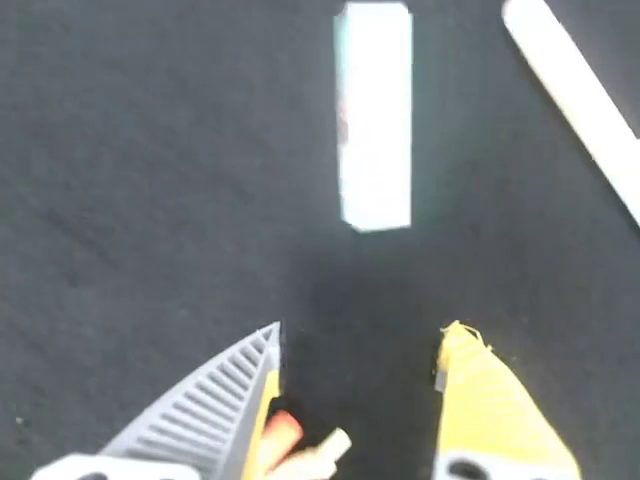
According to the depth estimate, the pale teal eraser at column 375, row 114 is 13.1 centimetres from the camera.
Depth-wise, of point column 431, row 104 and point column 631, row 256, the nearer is point column 431, row 104.
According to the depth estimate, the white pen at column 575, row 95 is 14.7 centimetres from the camera.
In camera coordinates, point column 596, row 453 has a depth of 18.8 centimetres.
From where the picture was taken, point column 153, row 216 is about 13.5 centimetres away.
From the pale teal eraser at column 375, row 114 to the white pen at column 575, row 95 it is 6.9 centimetres.
